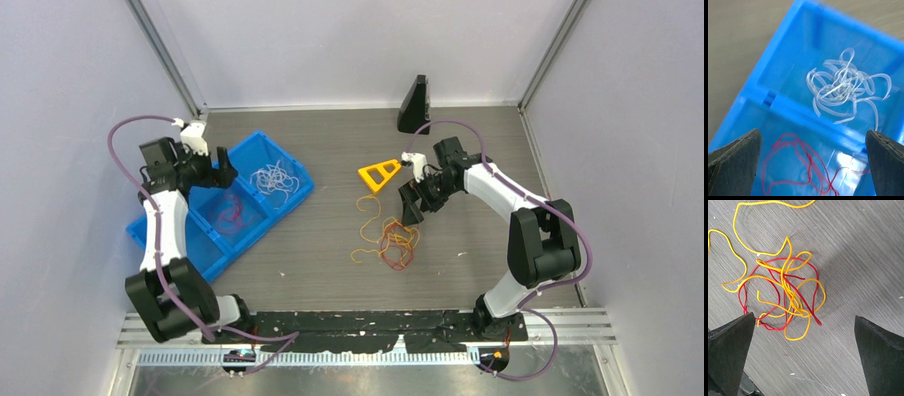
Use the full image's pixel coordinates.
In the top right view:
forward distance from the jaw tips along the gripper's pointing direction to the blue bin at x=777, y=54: 15 centimeters.
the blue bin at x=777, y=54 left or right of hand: Left.
